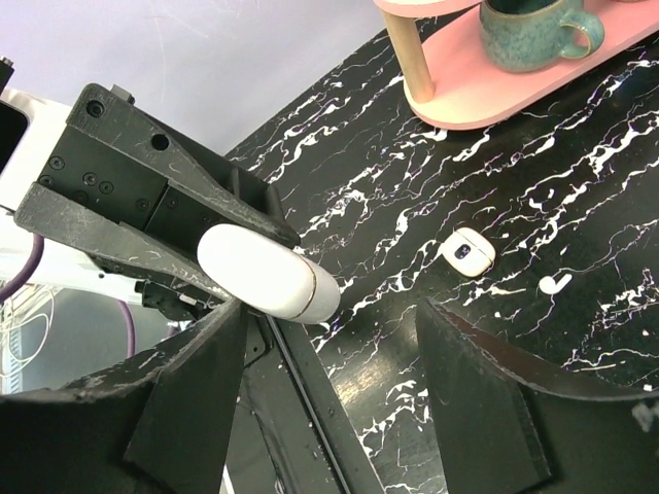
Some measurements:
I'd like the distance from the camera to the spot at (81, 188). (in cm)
19.3 centimetres
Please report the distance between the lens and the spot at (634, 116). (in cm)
43.7 centimetres
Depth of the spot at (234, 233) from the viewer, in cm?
14.2 centimetres
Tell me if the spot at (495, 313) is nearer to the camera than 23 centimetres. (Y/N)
N
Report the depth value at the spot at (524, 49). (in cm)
43.7 centimetres
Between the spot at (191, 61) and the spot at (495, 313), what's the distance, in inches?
21.8 inches
